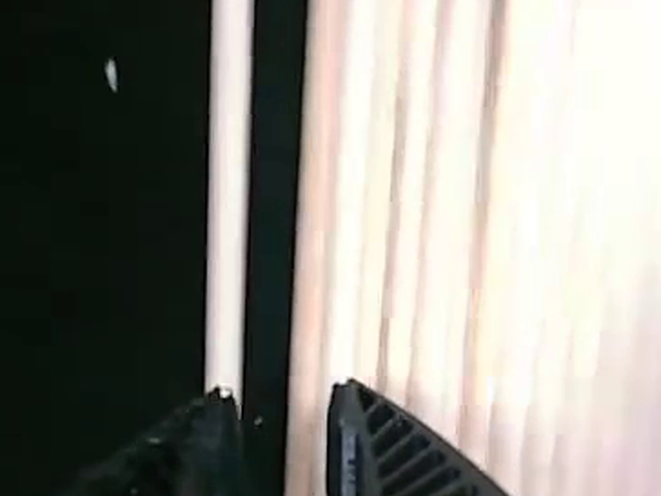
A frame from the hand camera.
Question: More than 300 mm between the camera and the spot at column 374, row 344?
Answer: No.

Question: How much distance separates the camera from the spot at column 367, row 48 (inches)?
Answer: About 5.1 in.

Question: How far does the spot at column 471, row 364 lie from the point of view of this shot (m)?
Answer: About 0.136 m.

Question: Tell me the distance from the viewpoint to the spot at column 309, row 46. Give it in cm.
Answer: About 12.9 cm.

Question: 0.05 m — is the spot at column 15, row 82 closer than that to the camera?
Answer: No.

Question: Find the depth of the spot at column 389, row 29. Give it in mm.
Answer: About 129 mm.

